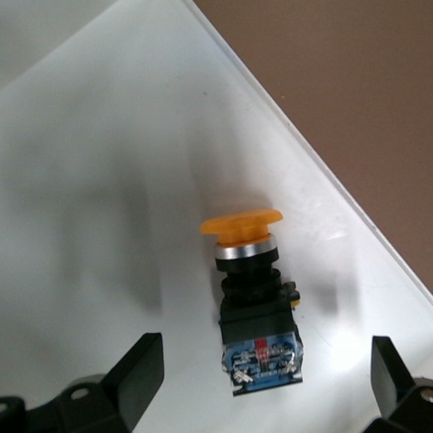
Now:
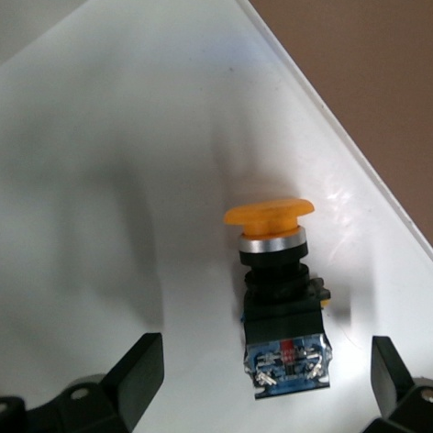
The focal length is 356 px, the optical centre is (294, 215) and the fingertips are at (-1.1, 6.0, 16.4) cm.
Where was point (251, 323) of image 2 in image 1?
[227, 324]
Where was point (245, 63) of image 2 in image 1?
[217, 88]
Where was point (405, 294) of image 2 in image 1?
[373, 293]
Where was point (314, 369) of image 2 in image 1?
[287, 365]
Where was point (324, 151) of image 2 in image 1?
[293, 165]
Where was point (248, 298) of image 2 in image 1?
[224, 302]
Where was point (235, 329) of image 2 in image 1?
[214, 331]
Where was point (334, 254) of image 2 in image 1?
[306, 258]
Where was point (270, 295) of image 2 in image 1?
[243, 298]
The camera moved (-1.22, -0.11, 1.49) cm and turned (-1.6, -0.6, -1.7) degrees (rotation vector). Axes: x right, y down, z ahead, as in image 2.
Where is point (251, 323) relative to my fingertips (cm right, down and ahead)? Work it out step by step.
Same point in image 1: (227, 324)
Lens distortion: small
Without the rotation = (227, 324) rotated by (1.6, 0.6, 1.7) degrees = (228, 311)
Shift in x = 228 - 251 = -23 px
Pixels from centre = 228 - 294 = -66 px
Depth = (focal length · move right - pixels from centre · move ahead) / shift = (356 · (-1.22) - (-66) · 1.49) / (-23) = (-434.32 - (-98.34)) / (-23) = -335.98 / (-23) = 14.6 cm
Right of the camera = (x - centre x) · depth / focal length = (251 - 294) · 14.6 / 356 = -1.8 cm
Down from the camera = (y - centre y) · depth / focal length = (323 - 215) · 14.6 / 356 = 4.4 cm
Offset = (right, down, depth) - fingertips = (-1.8, 4.4, 14.6) - (-1.1, 6.0, 16.4) = (-0.7, -1.6, -1.8) cm
Between the fingers? maybe
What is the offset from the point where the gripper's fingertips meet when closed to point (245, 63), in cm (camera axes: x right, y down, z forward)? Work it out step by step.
Same point in image 1: (217, 88)
Lens distortion: small
Without the rotation = (217, 88) rotated by (1.6, 0.6, 1.7) degrees = (224, 75)
Shift in x = 224 - 245 = -21 px
Pixels from centre = 224 - 294 = -70 px
Depth = (focal length · move right - pixels from centre · move ahead) / shift = (356 · (-1.22) - (-70) · 1.49) / (-21) = (-434.32 - (-104.3)) / (-21) = -330.02 / (-21) = 15.7 cm
Right of the camera = (x - centre x) · depth / focal length = (245 - 294) · 15.7 / 356 = -2.2 cm
Down from the camera = (y - centre y) · depth / focal length = (63 - 215) · 15.7 / 356 = -6.7 cm
Offset = (right, down, depth) - fingertips = (-2.2, -6.7, 15.7) - (-1.1, 6.0, 16.4) = (-1.1, -12.7, -0.7) cm
Between the fingers? no
